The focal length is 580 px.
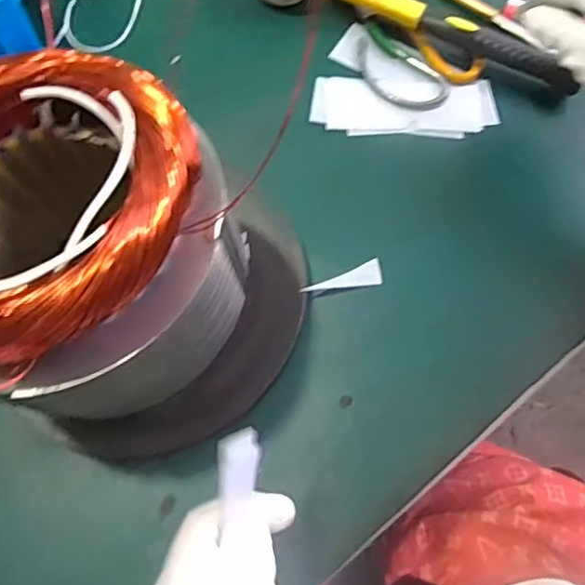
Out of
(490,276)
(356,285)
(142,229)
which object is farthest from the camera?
(490,276)

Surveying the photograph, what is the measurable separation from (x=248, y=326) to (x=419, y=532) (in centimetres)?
24.0

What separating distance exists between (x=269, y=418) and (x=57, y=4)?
38.5 cm

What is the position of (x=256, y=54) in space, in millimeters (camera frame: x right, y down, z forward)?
(-30, -204, 471)

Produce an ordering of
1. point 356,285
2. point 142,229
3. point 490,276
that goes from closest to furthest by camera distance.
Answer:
point 142,229 < point 356,285 < point 490,276

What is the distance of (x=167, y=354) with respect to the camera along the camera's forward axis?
303mm

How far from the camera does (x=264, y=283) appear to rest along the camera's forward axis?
0.39 metres

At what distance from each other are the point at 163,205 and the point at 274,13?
0.33 metres

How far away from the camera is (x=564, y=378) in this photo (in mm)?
1111

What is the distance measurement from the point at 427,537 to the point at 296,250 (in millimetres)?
263

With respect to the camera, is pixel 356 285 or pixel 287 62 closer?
pixel 356 285

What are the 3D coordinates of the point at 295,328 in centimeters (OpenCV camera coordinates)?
(0.4, 2.0, 38.0)

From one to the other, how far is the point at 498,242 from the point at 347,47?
0.669 ft

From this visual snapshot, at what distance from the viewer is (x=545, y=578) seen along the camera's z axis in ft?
1.47

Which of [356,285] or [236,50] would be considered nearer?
[356,285]

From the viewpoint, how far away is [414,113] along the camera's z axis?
1.413ft

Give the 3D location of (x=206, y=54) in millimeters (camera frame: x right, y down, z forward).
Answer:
(-72, -202, 471)

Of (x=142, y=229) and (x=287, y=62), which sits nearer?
(x=142, y=229)

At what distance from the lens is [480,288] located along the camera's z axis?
441mm

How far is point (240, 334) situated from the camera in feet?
1.26

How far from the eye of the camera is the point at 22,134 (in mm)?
282

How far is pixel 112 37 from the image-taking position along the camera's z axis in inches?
18.50

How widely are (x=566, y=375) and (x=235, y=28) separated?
3.086ft
